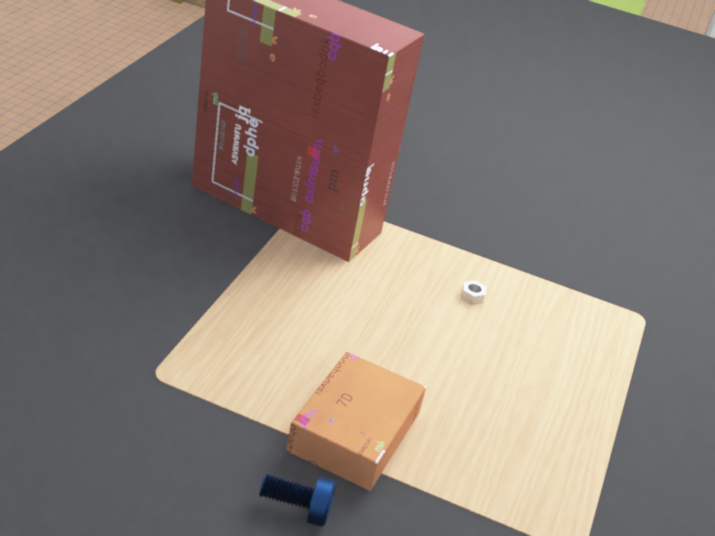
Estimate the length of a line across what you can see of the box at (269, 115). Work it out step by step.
Actual size ≈ 18.1 cm
Edges: (199, 100), (400, 143)
Size in the image = √((400 - 199)² + (143 - 100)²) = 206 px
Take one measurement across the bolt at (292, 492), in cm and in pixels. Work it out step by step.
Actual size ≈ 4.7 cm
Edges: (262, 484), (331, 504)
Size in the image = √((331 - 262)² + (504 - 484)²) = 72 px
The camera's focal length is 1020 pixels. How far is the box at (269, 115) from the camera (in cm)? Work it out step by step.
Depth = focal length · actual size / size in the image = 1020 · 18.1 / 206 = 89.6 cm
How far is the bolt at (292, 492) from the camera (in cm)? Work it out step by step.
Depth = focal length · actual size / size in the image = 1020 · 4.7 / 72 = 66.6 cm
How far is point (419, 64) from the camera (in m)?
1.235
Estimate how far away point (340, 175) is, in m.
0.851
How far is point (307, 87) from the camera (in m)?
0.826
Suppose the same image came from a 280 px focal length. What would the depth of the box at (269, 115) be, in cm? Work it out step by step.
Depth = focal length · actual size / size in the image = 280 · 18.1 / 206 = 24.6 cm
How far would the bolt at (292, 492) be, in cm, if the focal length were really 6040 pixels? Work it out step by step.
Depth = focal length · actual size / size in the image = 6040 · 4.7 / 72 = 394.3 cm
